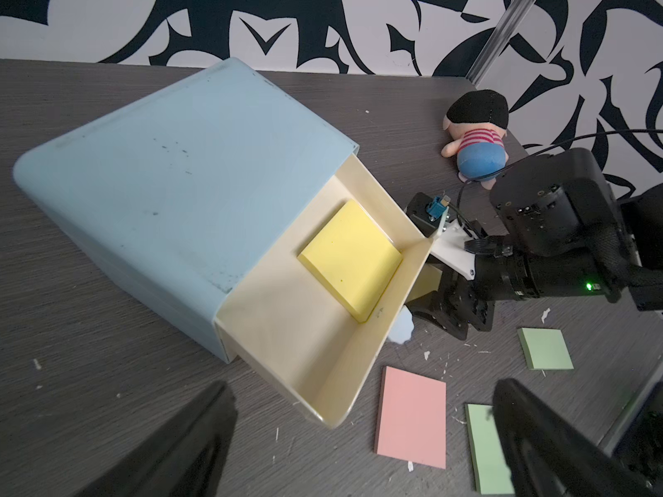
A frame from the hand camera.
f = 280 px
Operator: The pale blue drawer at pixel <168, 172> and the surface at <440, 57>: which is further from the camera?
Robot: The surface at <440, 57>.
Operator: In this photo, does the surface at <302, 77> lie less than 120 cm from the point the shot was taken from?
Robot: Yes
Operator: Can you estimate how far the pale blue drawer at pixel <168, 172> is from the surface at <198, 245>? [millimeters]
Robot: 50 mm or so.
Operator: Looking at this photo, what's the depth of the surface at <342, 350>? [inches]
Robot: It's about 8.6 in away.
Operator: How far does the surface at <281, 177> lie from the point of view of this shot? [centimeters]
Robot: It's roughly 19.6 cm from the lens.
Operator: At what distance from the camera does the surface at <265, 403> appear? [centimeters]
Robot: It's about 28.1 cm away.
